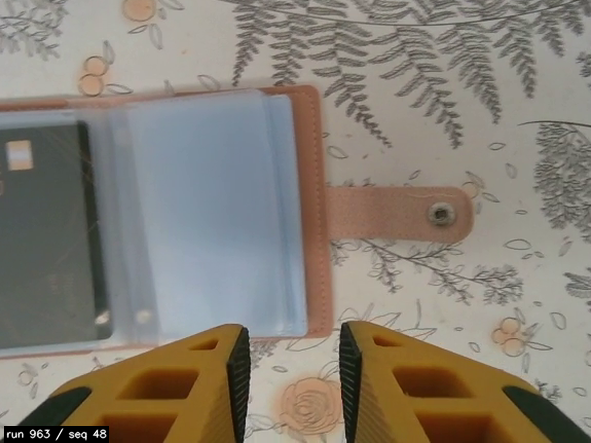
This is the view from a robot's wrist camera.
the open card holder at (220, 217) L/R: left
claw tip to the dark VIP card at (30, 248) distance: 12.4 cm
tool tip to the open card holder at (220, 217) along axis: 7.3 cm
